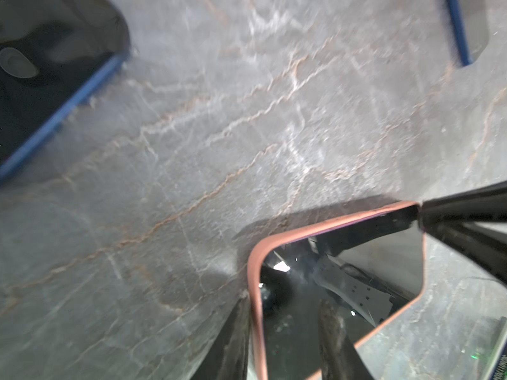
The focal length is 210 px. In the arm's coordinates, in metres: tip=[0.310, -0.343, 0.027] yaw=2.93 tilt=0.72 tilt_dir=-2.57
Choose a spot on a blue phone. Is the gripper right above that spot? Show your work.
Blue phone: pixel (49, 47)
Spot straight below the gripper: (270, 299)
Gap right in the picture ≈ -0.076 m
Gap up in the picture ≈ 0.089 m
Picture right, in the arm's axes = (cos(yaw), sin(yaw)) = (cos(2.93), sin(2.93)) = (-0.978, 0.210)
Picture up, in the arm's axes = (-sin(yaw), cos(yaw)) = (-0.210, -0.978)
Move = gap right × picture right + gap up × picture up = -0.076 × (-0.978, 0.210) + 0.089 × (-0.210, -0.978) = (0.056, -0.103) m
New position = tip + move = (0.310, -0.343) + (0.056, -0.103) = (0.366, -0.446) m
Length of the move = √(0.056² + (-0.103)²) = 0.117 m
Lined up (within 0.02 m)? 0.117 ≥ 0.02, so no
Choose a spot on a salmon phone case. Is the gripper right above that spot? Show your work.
Salmon phone case: pixel (274, 241)
Spot straight below the gripper: (270, 299)
Gap right in the picture ≈ 0.000 m
Gap up in the picture ≈ 0.027 m
Picture right, in the arm's axes = (cos(yaw), sin(yaw)) = (cos(2.93), sin(2.93)) = (-0.978, 0.210)
Picture up, in the arm's axes = (-sin(yaw), cos(yaw)) = (-0.210, -0.978)
Move = gap right × picture right + gap up × picture up = 0.000 × (-0.978, 0.210) + 0.027 × (-0.210, -0.978) = (-0.006, -0.026) m
New position = tip + move = (0.310, -0.343) + (-0.006, -0.026) = (0.304, -0.369) m
Length of the move = √((-0.006)² + (-0.026)²) = 0.027 m
Lined up (within 0.02 m)? 0.027 ≥ 0.02, so no
